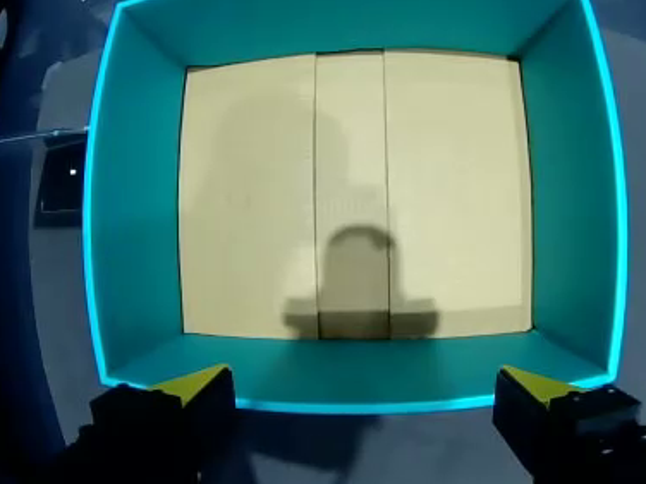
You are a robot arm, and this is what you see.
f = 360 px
camera-to-pixel (595, 211) distance (m) = 0.203
lens-to-pixel (444, 177) distance (m) = 0.321
measured depth of pixel (554, 308) (m) = 0.270
range pixel (225, 79) to pixel (444, 177) (m) = 0.242
